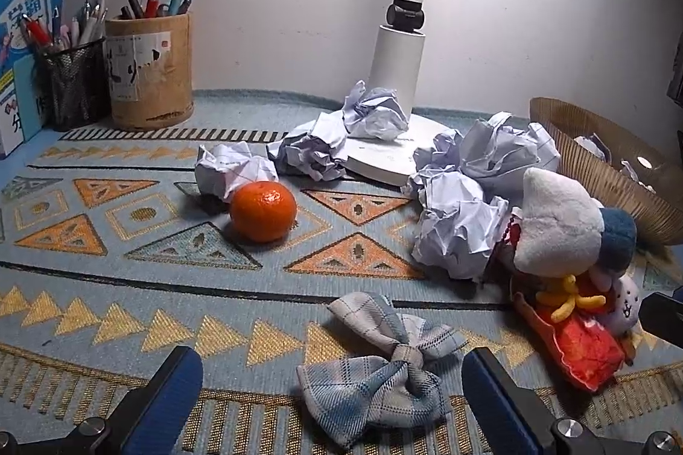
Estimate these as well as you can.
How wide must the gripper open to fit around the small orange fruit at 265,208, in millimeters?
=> 40 millimeters
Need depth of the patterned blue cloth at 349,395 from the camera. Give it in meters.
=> 0.139 meters
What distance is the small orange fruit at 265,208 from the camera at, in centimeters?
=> 21.1 centimeters
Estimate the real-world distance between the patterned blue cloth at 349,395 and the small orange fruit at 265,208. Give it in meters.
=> 0.118 meters
